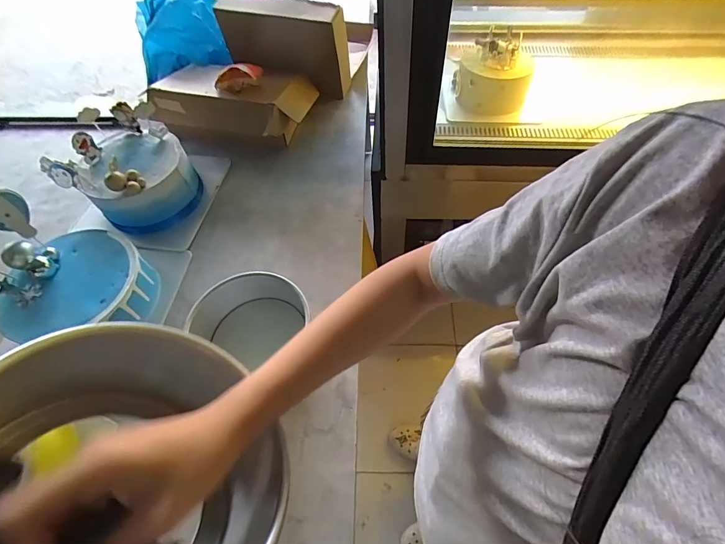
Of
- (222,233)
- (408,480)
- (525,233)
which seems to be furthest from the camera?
(408,480)

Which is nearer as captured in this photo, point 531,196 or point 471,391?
point 531,196

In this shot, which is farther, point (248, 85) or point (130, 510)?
point (248, 85)

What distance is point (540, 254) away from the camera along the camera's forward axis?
242mm

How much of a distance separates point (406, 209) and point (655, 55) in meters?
1.227

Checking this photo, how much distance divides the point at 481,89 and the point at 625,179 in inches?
37.15

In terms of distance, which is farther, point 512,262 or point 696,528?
point 512,262

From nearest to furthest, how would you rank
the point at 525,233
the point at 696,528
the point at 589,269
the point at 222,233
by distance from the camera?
the point at 696,528, the point at 589,269, the point at 525,233, the point at 222,233

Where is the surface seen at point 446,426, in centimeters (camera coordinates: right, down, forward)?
(8.5, 15.3, 37.5)

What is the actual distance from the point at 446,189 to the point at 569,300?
2.734 ft

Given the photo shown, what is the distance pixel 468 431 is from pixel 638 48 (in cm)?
173.1

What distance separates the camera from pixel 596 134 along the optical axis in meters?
0.917

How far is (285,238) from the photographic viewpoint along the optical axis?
0.772 meters

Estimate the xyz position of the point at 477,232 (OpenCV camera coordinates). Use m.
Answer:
(0.090, -0.031, 0.288)

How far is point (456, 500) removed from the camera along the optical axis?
13.16 inches

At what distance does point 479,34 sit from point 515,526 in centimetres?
164.3

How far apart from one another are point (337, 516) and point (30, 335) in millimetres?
534

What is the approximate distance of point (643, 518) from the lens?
0.168 metres

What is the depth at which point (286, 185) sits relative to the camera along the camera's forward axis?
33.52 inches

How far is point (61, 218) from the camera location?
1821 millimetres

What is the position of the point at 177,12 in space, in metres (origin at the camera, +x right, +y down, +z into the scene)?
(-0.437, -0.615, 0.905)

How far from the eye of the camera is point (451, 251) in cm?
30.5

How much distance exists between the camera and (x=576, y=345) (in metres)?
0.209
